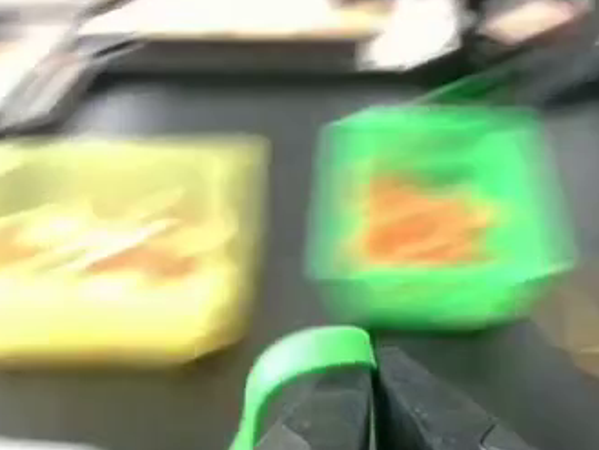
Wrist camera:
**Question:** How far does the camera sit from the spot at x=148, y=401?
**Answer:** approximately 0.315 m

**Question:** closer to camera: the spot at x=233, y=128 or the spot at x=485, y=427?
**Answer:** the spot at x=485, y=427

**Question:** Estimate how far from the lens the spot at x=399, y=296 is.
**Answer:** approximately 0.318 m

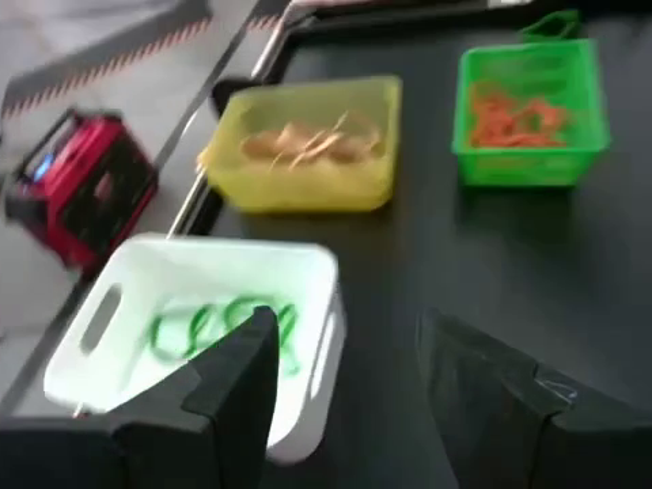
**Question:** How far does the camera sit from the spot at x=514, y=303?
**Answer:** approximately 0.346 m

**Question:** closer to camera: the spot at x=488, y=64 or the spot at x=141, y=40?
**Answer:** the spot at x=488, y=64

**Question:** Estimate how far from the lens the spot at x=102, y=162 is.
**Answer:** approximately 1.584 m

